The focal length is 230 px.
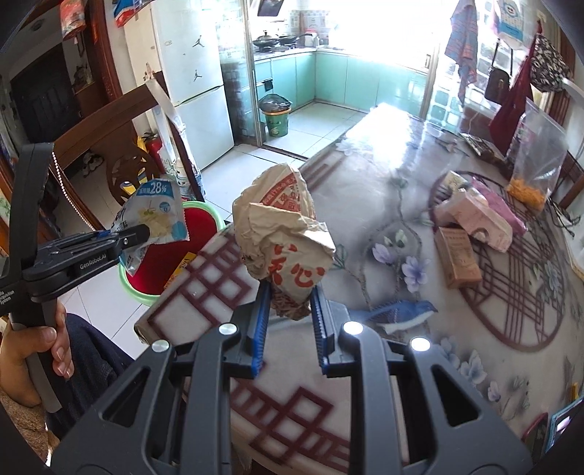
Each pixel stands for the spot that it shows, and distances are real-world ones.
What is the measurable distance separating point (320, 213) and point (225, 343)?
10.90 inches

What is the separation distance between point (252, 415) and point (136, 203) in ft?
0.792

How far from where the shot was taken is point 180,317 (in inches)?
8.90

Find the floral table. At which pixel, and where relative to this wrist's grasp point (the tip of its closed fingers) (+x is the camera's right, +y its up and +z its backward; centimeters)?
(383, 205), offset (14.8, 7.5, -20.9)

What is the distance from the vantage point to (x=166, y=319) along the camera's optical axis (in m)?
0.222

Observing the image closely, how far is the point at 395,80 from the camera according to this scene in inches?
74.37

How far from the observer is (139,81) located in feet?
3.870

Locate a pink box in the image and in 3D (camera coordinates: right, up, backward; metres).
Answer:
(477, 215), at (0.277, 0.020, -0.246)

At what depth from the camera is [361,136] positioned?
0.487m

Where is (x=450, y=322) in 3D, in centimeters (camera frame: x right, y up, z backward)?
(19.8, -11.6, -20.9)

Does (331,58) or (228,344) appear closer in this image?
(228,344)

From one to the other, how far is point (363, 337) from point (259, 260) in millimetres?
66

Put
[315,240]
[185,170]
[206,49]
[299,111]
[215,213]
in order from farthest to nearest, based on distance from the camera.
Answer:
[299,111] > [206,49] > [185,170] > [215,213] > [315,240]

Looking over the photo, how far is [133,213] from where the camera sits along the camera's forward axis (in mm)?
187

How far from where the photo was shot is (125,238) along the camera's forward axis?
0.162 m

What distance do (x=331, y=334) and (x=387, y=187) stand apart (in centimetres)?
34.8

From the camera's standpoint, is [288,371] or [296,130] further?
[296,130]

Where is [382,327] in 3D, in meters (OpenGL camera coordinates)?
(0.102, -0.110, -0.219)

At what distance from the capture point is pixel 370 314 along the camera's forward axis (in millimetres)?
230

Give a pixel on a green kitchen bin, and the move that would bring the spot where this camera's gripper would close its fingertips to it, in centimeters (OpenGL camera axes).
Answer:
(276, 116), offset (-12.4, 103.9, -169.9)
